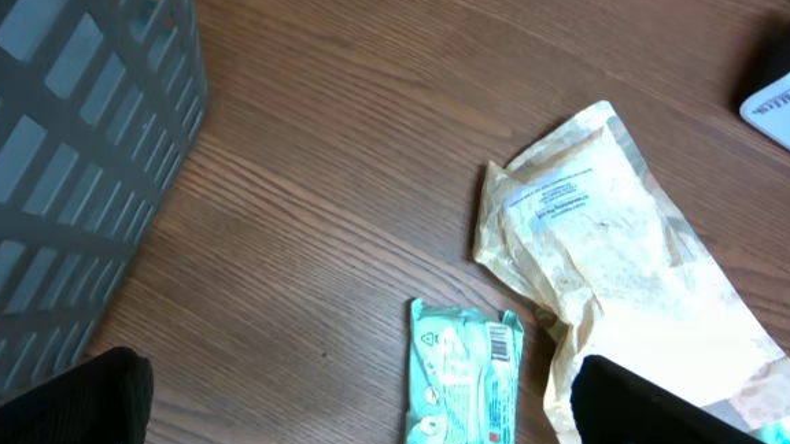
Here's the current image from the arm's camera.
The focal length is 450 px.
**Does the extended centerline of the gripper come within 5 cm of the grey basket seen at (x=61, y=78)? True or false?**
false

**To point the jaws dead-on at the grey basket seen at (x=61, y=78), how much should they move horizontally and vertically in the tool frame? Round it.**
In the gripper's frame, pointing the fingers straight at the grey basket seen at (x=61, y=78) calls for a shift of 9 cm to the left and 5 cm up.

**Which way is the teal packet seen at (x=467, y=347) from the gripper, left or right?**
For the teal packet seen at (x=467, y=347), it's right.

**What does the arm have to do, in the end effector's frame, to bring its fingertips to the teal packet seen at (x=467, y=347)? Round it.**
Move 7 cm to the right, 14 cm down and 16 cm forward.

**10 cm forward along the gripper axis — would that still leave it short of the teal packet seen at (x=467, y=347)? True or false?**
true

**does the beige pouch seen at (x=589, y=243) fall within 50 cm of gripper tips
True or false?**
true

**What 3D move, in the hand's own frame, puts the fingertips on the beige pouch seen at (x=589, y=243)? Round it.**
The fingertips will meet the beige pouch seen at (x=589, y=243) after a gripper-frame move of 15 cm to the right, 7 cm down and 18 cm forward.

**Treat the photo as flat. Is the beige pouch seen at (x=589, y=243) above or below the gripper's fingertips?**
In the photo, the beige pouch seen at (x=589, y=243) is above the gripper's fingertips.

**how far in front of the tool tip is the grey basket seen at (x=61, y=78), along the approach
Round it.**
Looks like 7 cm.

